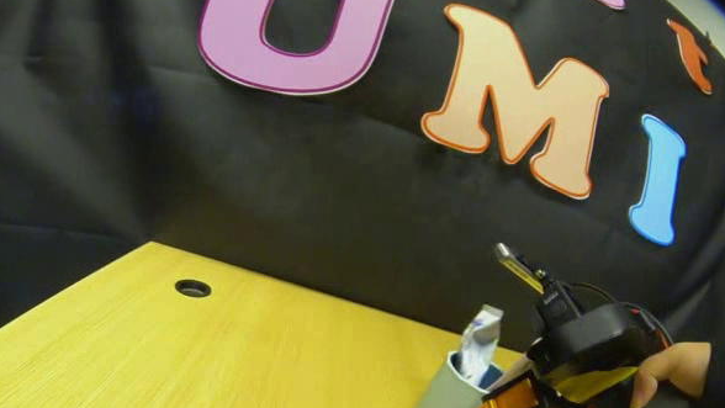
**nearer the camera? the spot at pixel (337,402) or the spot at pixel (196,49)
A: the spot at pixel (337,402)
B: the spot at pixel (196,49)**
A

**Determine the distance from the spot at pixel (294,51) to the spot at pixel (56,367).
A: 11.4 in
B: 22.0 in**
B

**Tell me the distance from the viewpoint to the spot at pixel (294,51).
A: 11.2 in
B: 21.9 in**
B

